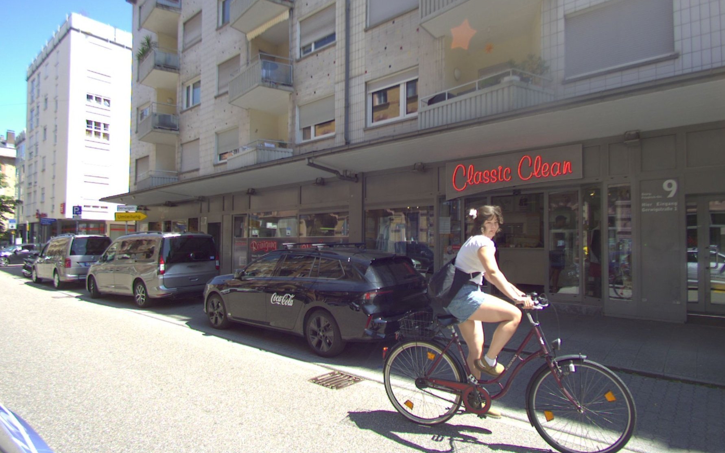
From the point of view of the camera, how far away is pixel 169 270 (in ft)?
29.9

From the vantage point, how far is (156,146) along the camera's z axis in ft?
65.1

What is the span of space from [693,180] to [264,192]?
12.0m

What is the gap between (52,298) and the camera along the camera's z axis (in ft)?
37.1

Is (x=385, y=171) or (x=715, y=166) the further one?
(x=385, y=171)

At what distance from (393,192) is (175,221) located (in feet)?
41.7

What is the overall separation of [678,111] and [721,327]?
3.49m

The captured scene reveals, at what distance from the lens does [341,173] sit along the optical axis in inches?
474

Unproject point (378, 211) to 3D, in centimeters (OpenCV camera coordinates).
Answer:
(45, -42, 1192)

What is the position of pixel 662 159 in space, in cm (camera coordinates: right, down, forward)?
(534, -115, 748)

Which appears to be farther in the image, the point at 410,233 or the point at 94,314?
the point at 410,233

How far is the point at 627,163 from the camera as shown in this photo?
7.85 metres

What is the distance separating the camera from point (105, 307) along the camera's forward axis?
9747 millimetres

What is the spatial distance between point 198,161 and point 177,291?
31.3ft

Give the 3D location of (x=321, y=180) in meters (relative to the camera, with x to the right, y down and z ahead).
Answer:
(-1.31, -1.41, 12.88)

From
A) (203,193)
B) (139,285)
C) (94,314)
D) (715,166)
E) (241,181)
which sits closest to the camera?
(715,166)

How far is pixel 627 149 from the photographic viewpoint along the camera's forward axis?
7.86 m

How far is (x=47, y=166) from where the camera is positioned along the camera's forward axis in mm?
34720

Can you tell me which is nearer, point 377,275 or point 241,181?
point 377,275

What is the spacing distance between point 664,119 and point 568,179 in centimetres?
180

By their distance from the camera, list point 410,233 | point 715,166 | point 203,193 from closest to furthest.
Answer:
point 715,166
point 410,233
point 203,193

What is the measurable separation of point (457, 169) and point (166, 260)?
7.16 meters

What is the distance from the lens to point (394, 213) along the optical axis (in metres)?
12.6
